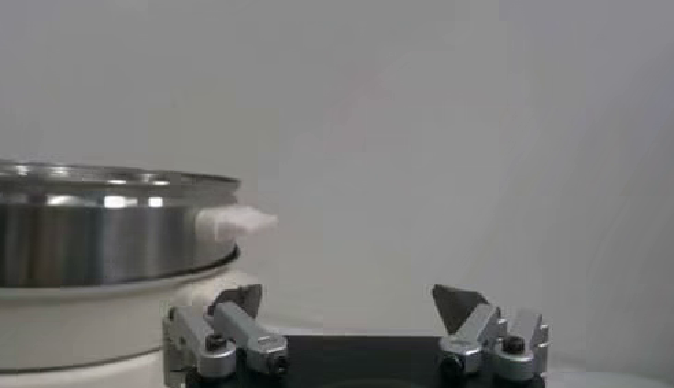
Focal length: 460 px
(1) What's the range from the camera to the spot at (659, 209)?
Solution: 58.2 cm
(2) From the camera, how far is the spot at (222, 188)?
Solution: 38.0 cm
(3) Of the two, the spot at (504, 369) and the spot at (130, 84), which is closest to the camera?
Solution: the spot at (504, 369)
(4) The spot at (408, 361) from the spot at (574, 128), distance?
Solution: 54.6 cm
(5) How far from the spot at (222, 188) is the spot at (504, 369)?
Solution: 28.1 cm
(6) What's the camera depth reading for the spot at (408, 361)?
Solution: 15.8 cm
(7) I'm checking: the spot at (574, 128) further than 100 cm from the camera?
Solution: no
